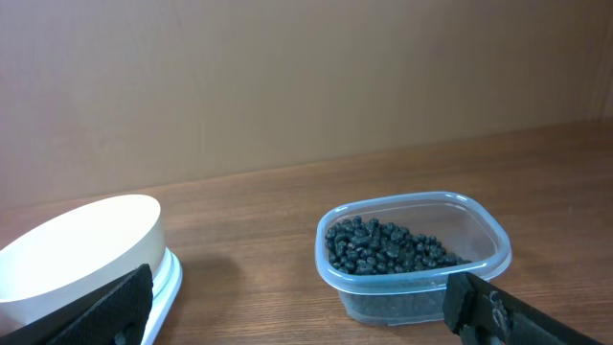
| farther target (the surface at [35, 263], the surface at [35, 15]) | The surface at [35, 15]. |
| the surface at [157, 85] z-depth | 58.3 cm. |
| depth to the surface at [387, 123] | 59.7 cm. |
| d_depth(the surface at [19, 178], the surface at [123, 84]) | 9.9 cm. |
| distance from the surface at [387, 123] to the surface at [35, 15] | 65.5 cm. |
